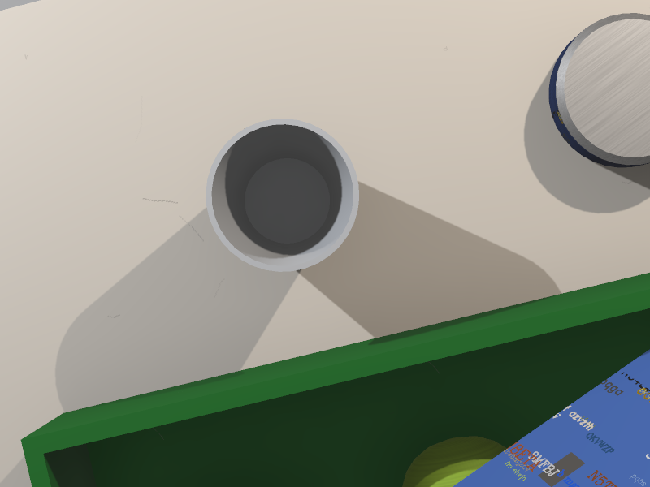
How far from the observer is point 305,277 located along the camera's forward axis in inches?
33.87

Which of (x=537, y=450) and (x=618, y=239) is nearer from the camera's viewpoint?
(x=537, y=450)

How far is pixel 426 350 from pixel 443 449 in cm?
9.1

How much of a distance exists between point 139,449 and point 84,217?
13.8 cm

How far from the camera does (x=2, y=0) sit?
147.8 cm

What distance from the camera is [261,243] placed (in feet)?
2.71

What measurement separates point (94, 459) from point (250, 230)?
0.529ft

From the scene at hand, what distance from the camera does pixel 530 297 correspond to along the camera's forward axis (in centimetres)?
86.0

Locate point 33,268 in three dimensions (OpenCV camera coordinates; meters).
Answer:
(-0.169, 0.014, 0.860)

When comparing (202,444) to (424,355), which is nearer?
(424,355)

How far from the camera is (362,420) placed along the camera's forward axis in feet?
2.81

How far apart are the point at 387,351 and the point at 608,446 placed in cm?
11.6

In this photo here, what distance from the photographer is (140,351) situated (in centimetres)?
86.0

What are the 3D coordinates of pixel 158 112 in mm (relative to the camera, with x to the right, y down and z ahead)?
(-97, -76, 861)

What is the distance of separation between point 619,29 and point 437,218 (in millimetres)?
148

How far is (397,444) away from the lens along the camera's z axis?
0.86 m

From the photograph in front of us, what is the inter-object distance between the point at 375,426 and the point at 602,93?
0.23m

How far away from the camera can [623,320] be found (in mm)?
857

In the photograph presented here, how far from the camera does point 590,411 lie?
741 millimetres

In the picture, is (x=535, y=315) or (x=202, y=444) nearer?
(x=535, y=315)

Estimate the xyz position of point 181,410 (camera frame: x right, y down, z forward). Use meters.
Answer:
(-0.071, 0.083, 0.740)
